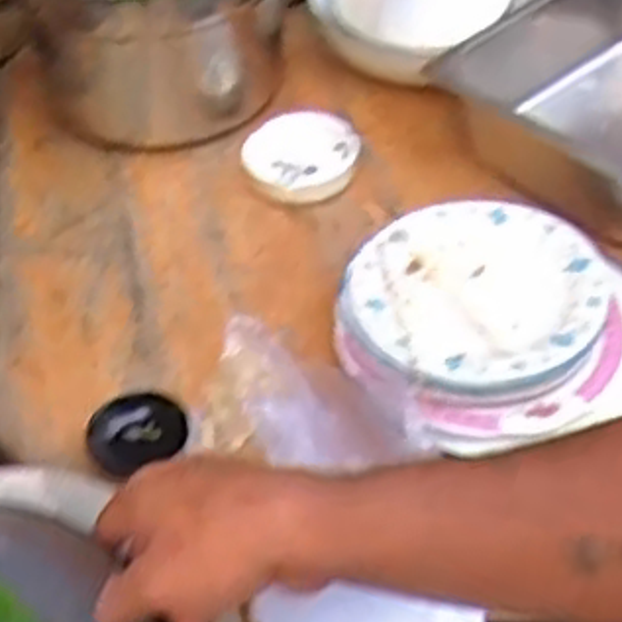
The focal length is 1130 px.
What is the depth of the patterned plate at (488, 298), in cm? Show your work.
Endpoints: (337, 298), (609, 298)
True span ~ 20.3 cm
Apparent span = 609 - 337 = 272 px
Depth = focal length * true span / apparent span = 1130 * 20.3 / 272 = 84.3 cm
